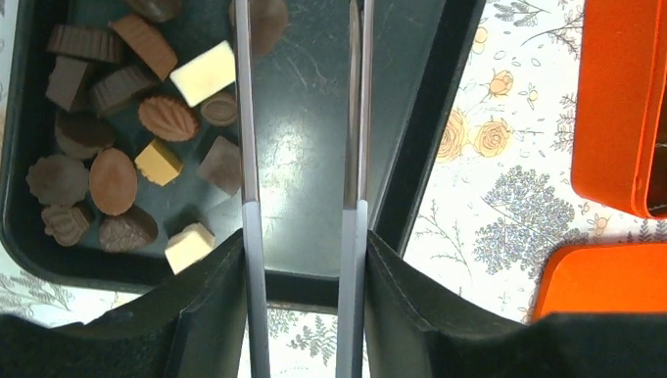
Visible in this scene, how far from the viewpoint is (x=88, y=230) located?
0.243 meters

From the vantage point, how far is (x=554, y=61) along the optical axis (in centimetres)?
31.0

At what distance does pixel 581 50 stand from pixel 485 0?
0.108m

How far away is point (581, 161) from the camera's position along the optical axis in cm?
33.1

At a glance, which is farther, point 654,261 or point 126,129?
point 654,261

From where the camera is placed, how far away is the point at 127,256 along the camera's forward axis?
254mm

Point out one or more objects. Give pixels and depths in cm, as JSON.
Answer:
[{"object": "black tray", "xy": [307, 178], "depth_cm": 28.0}]

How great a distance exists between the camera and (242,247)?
0.406 ft

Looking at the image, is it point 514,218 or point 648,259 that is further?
point 648,259

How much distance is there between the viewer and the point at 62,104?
0.667 feet

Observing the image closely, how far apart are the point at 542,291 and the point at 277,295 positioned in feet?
0.754

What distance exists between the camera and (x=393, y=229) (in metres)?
0.292

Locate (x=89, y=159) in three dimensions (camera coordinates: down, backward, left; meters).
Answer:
(-0.017, -0.224, 0.135)

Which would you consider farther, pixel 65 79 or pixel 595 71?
pixel 595 71

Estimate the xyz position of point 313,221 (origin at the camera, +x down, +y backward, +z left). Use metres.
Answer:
(0.022, -0.290, 0.014)

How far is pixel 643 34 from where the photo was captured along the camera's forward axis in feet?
0.889

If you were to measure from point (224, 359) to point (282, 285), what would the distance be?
0.621 feet

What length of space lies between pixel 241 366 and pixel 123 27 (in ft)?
0.780
